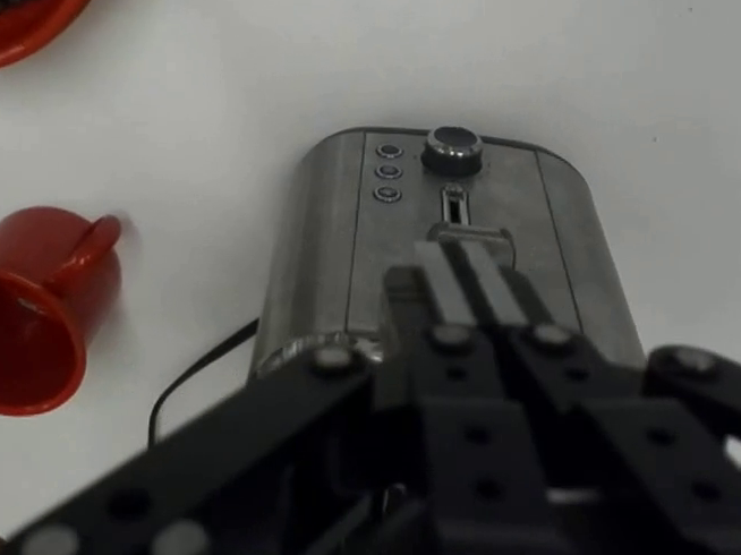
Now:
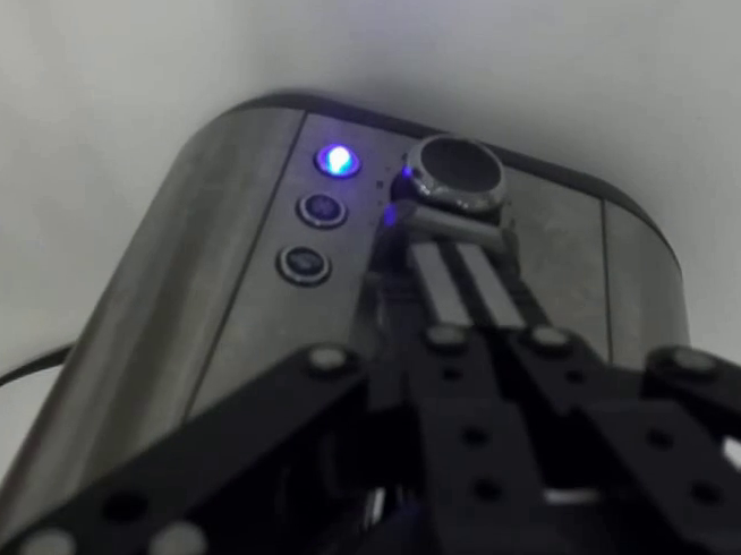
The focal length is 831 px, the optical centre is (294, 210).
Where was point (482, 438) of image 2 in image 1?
on the gripper
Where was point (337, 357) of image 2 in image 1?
on the gripper
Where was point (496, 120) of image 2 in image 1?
[468, 124]
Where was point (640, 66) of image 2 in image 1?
[537, 76]
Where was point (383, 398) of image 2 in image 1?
on the gripper
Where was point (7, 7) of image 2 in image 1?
[176, 120]
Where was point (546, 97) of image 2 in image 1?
[492, 105]
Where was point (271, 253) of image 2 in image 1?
[369, 194]
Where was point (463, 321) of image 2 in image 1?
on the gripper
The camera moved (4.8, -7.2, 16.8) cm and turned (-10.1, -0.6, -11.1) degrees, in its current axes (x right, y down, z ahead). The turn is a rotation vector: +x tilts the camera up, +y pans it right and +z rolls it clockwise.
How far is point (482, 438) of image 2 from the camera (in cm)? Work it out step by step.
Match in image 1: it moves with the camera, so can't triangulate
Depth by eye ≈ 9.8 cm
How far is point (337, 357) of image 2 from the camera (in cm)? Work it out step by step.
Match in image 1: it moves with the camera, so can't triangulate
Depth by eye ≈ 12.0 cm
